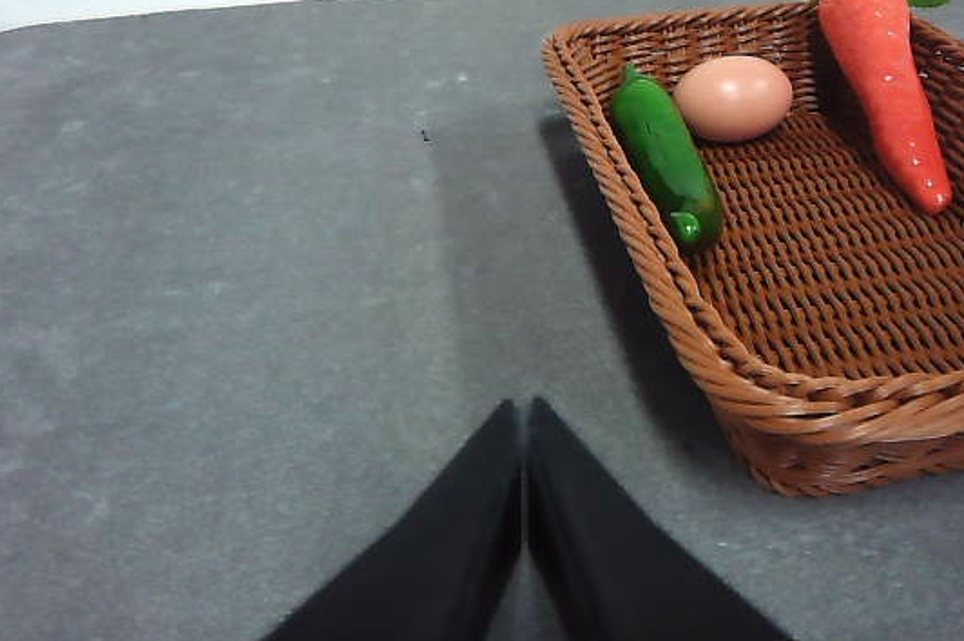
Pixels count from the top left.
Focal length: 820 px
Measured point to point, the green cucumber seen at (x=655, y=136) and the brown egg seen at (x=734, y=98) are 6 centimeters apart.
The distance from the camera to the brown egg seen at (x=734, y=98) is 40 centimeters.
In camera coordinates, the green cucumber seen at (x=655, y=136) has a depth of 37 centimeters.
